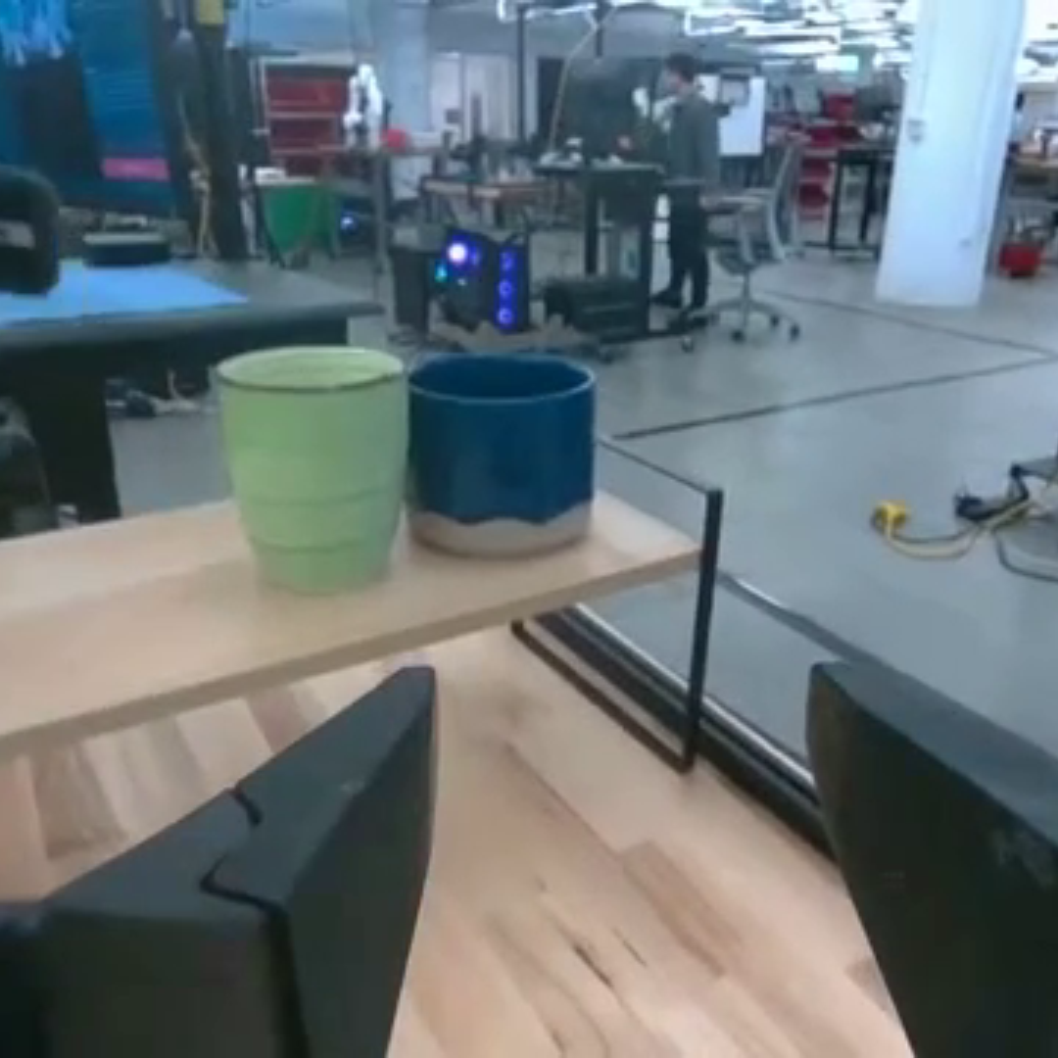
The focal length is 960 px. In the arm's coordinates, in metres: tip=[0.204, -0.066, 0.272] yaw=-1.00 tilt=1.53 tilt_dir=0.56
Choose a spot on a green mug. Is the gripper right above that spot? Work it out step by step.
Green mug: at (312, 465)
Going straight down, the gripper lands: below the image
Offset right in the image ≈ -0.103 m
Offset up in the image ≈ 0.310 m
Image right, in the arm's axes = (cos(yaw), sin(yaw)) = (cos(-1.00), sin(-1.00)) = (0.540, -0.841)
Image up, in the arm's axes = (-sin(yaw), cos(yaw)) = (0.841, 0.540)
Move = offset right × image right + offset up × image up = -0.103 × (0.540, -0.841) + 0.310 × (0.841, 0.540) = (0.205, 0.254) m
Target = tip + move = (0.204, -0.066) + (0.205, 0.254) = (0.409, 0.188) m
Length of the move = √(0.205² + 0.254²) = 0.326 m
Lined up (within 0.02 m)? 0.326 ≥ 0.02, so no
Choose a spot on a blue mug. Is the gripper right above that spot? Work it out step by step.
Blue mug: at (504, 445)
Going straight down, the gripper lands: below the image
Offset right in the image ≈ -0.019 m
Offset up in the image ≈ 0.358 m
Image right, in the arm's axes = (cos(yaw), sin(yaw)) = (cos(-1.00), sin(-1.00)) = (0.540, -0.841)
Image up, in the arm's axes = (-sin(yaw), cos(yaw)) = (0.841, 0.540)
Move = offset right × image right + offset up × image up = -0.019 × (0.540, -0.841) + 0.358 × (0.841, 0.540) = (0.291, 0.209) m
Target = tip + move = (0.204, -0.066) + (0.291, 0.209) = (0.495, 0.143) m
Length of the move = √(0.291² + 0.209²) = 0.358 m
Lined up (within 0.02 m)? 0.358 ≥ 0.02, so no
